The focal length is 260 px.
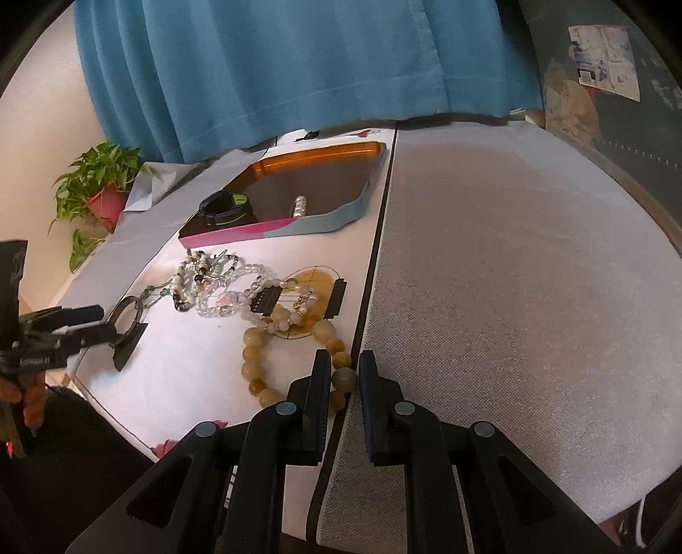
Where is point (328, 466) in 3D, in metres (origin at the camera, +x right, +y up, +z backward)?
(-0.006, -0.083, -0.094)

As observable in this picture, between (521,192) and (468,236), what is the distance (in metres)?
0.114

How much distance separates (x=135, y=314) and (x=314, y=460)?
272 millimetres

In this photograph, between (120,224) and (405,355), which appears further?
(120,224)

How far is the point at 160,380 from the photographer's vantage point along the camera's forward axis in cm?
14.9

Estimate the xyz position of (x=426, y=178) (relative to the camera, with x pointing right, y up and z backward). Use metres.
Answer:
(0.098, 0.114, -0.277)

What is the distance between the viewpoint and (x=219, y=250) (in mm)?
263

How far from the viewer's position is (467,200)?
8.88 inches

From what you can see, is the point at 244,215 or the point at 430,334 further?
the point at 244,215

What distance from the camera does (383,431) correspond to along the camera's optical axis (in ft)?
0.215

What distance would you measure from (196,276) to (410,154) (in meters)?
0.331

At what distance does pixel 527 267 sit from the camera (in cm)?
14.9

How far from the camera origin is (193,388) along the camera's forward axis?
0.456 ft

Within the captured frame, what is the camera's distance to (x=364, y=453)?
3.77 inches

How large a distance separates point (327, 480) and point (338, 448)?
16mm

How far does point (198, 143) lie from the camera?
63.9cm

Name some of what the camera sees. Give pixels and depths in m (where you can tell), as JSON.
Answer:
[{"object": "amber bead strand", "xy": [256, 345]}, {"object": "green-black band", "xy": [224, 207]}, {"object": "orange-and-pink tray", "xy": [264, 231], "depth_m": 0.245}, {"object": "bangle", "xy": [125, 317]}, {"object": "potted plant", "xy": [102, 195]}, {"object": "blue curtain", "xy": [298, 64], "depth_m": 0.423}]
